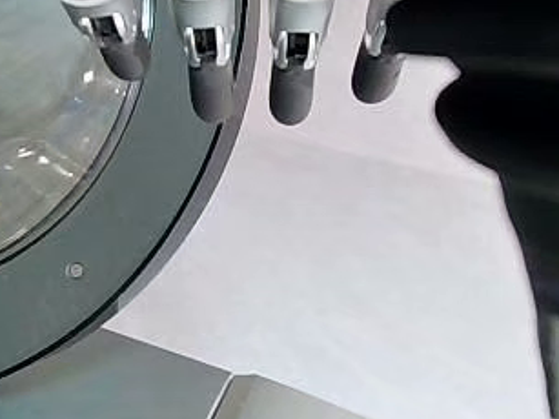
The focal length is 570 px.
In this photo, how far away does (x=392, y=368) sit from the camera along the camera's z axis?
81.1cm

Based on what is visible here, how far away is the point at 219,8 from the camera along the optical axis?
129 mm

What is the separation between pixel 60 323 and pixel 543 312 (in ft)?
0.90

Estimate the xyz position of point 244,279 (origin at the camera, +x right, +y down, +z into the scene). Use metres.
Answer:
(-0.053, 0.107, 0.871)

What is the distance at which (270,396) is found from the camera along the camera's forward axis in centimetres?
34.5

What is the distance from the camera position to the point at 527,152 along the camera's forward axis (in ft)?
0.20

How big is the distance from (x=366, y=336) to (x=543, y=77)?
80.3cm

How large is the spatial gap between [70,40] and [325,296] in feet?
2.05

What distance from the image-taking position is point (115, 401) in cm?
33.5

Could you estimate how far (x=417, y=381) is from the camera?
31.50 inches

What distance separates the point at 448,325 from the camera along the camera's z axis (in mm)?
829

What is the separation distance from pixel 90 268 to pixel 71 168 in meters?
0.06

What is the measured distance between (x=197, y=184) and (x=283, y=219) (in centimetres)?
63.7

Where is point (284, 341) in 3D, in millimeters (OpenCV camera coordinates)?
(7, 192, 832)

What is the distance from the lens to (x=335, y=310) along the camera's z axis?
0.85 meters

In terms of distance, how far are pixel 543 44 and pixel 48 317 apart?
11.62 inches

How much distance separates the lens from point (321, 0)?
123mm

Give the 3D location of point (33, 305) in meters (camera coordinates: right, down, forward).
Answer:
(-0.132, 0.051, 0.303)
